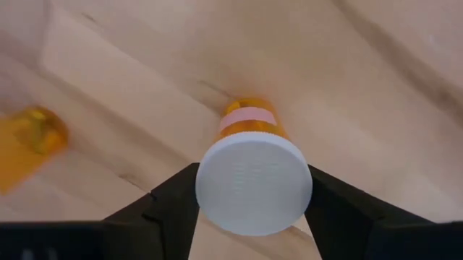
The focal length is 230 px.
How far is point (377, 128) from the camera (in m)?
0.148
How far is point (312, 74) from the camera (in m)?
0.137
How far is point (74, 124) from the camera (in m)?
0.165
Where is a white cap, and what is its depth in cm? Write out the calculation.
Position in the image: (255, 178)
Opposite edges: (196, 183), (312, 183)
Size in pixels = 312 - 196 = 116 px
Real size ≈ 4.3 cm
Distance from the camera = focal length × real size / size in pixels = 230 × 4.3 / 116 = 8.5 cm
